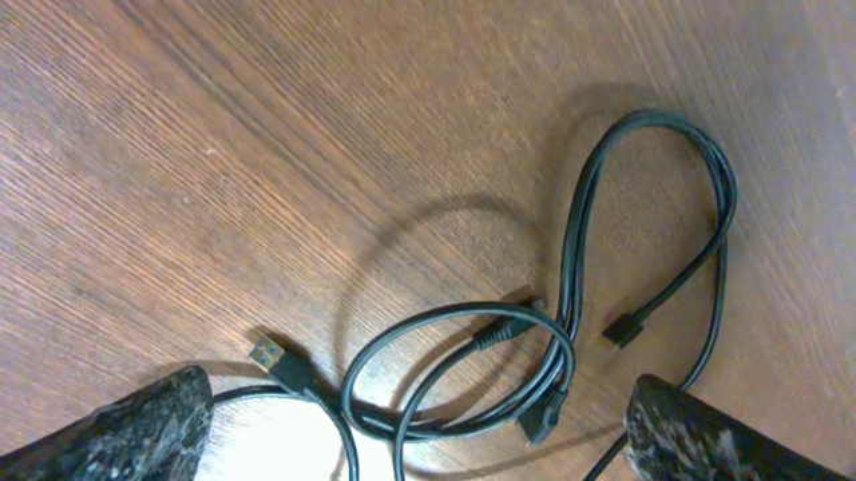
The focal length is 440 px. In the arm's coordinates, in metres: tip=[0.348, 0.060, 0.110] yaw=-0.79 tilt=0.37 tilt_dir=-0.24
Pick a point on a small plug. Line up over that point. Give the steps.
Small plug: pixel (286, 368)
Spot straight below the gripper: (347, 247)
Gap right in the image ≈ -0.032 m
Gap up in the image ≈ -0.056 m
Image right, in the arm's axes = (cos(yaw), sin(yaw)) = (cos(-0.79), sin(-0.79)) = (0.704, -0.710)
Image up, in the arm's axes = (-sin(yaw), cos(yaw)) = (0.710, 0.704)
Move = gap right · image right + gap up · image up = -0.032 · (0.704, -0.710) + (-0.056) · (0.710, 0.704) = (-0.062, -0.017) m
Target = tip + move = (0.348, 0.060) + (-0.062, -0.017) = (0.286, 0.043) m
Distance to move = √((-0.062)² + (-0.017)²) = 0.064 m
Lined up to begin with (within 0.02 m)? 0.064 ≥ 0.02, so no
